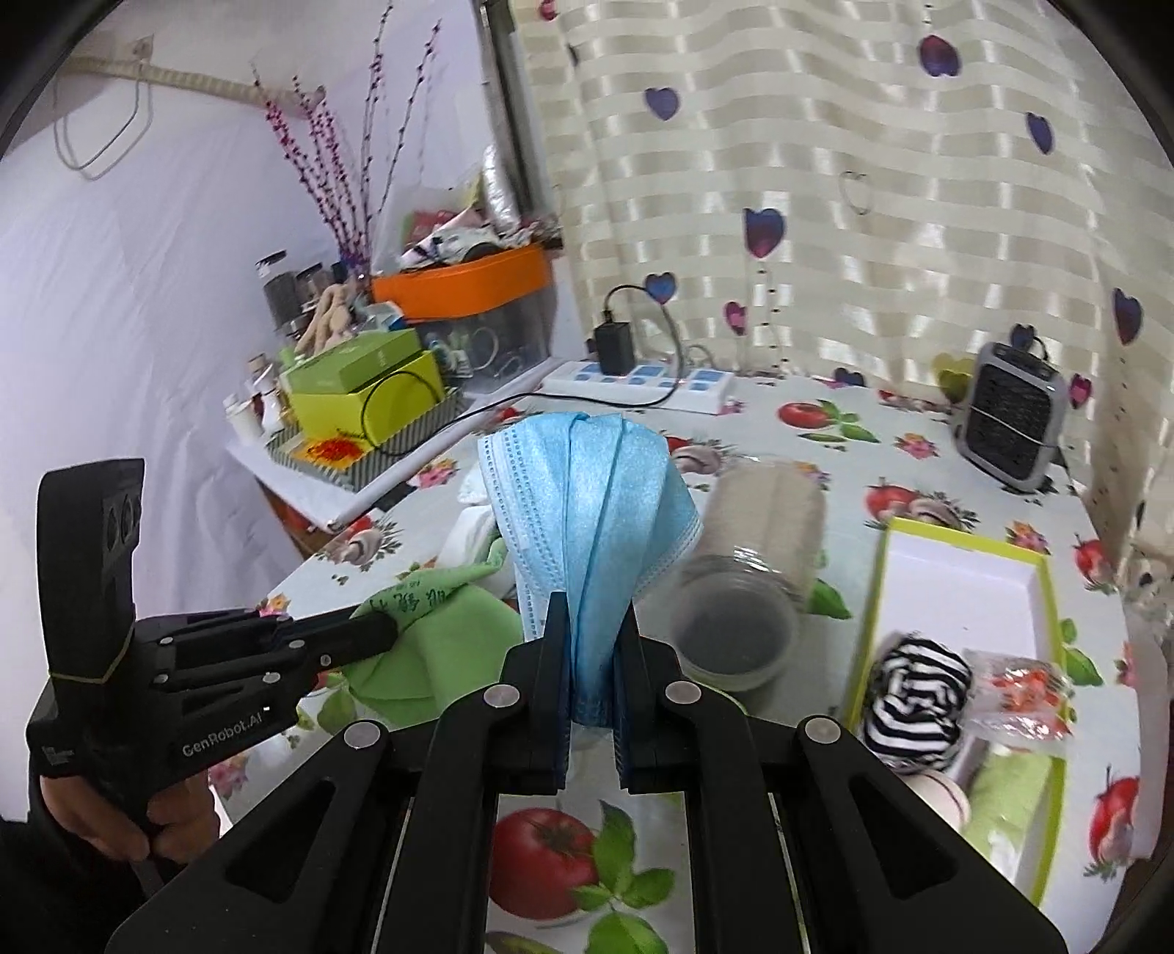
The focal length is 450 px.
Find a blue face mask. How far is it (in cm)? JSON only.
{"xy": [588, 507], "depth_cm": 11.0}
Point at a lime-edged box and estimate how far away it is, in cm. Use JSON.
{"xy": [962, 566], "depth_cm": 25.2}
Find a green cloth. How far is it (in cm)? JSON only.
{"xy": [434, 639], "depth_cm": 16.8}
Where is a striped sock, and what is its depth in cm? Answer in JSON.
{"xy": [914, 698], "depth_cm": 17.4}
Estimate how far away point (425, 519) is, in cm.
44.0
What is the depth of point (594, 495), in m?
0.111
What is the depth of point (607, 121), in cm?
44.5
